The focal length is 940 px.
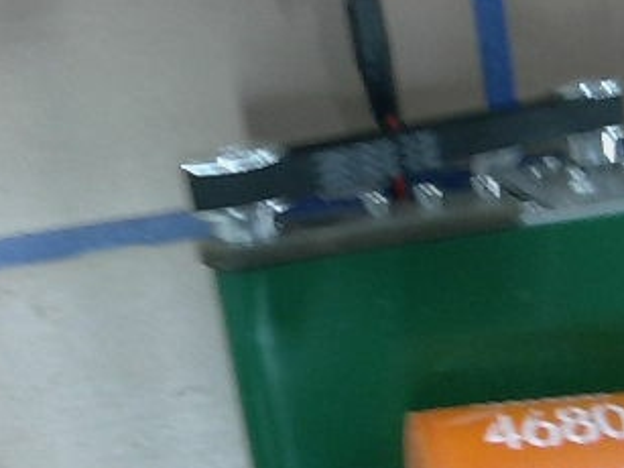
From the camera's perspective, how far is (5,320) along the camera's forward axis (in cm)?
31.0

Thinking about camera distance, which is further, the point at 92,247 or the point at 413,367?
the point at 92,247

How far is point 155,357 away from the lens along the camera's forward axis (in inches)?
12.36

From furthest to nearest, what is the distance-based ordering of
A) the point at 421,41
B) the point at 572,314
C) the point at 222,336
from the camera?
the point at 222,336 → the point at 421,41 → the point at 572,314

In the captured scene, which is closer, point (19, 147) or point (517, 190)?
point (517, 190)

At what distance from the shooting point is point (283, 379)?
242mm

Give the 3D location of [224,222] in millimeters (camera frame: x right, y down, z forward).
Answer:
(-22, -3, 234)

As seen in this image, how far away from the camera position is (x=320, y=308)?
0.779 feet

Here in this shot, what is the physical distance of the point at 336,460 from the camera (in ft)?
0.811

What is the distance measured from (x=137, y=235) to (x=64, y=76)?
54 millimetres

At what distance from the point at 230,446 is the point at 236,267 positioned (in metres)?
0.108

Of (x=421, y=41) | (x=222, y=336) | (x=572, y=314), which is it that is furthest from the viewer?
(x=222, y=336)

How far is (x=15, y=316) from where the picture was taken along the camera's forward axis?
0.310m

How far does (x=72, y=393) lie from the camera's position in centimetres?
31.6

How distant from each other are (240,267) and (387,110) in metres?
0.086

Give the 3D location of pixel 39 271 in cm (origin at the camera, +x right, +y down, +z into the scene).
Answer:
(-8.8, 1.2, 30.7)

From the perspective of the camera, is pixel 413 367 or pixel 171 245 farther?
pixel 171 245

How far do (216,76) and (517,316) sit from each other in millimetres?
121

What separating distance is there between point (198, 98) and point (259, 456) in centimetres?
11.3

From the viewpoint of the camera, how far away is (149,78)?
29.4cm

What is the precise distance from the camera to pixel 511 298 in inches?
9.40

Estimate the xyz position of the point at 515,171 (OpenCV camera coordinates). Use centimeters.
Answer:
(5.5, -1.7, 25.2)

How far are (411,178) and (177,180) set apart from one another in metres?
0.088
